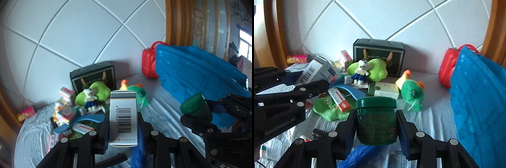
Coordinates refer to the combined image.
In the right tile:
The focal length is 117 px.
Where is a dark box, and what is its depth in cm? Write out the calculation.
Position in the image: (378, 53)
Edge pixels: (353, 53), (403, 60)
Size in pixels = √((403 − 353)² + (60 − 53)²) = 50 px
Actual size ≈ 27.8 cm
Depth = focal length × actual size ÷ size in pixels = 117 × 27.8 ÷ 50 = 65.1 cm
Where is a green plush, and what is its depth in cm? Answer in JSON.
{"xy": [373, 70], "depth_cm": 53.5}
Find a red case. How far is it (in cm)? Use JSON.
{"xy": [447, 68], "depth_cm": 56.8}
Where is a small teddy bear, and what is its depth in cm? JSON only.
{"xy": [361, 72], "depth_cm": 52.7}
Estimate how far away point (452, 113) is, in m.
0.48
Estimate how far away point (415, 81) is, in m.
0.48
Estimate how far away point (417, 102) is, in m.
0.47
